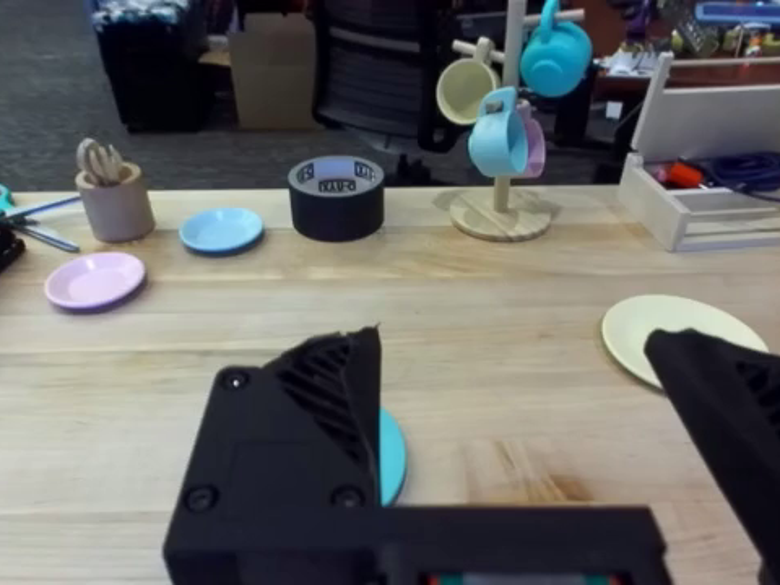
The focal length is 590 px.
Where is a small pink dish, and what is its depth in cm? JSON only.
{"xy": [98, 278], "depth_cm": 51.1}
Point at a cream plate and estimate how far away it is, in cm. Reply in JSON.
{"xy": [642, 314], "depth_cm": 47.6}
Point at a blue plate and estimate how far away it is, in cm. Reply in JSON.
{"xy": [220, 229], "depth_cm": 57.8}
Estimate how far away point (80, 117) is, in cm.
314.1
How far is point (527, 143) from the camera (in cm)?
55.6
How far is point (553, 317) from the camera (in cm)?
47.3
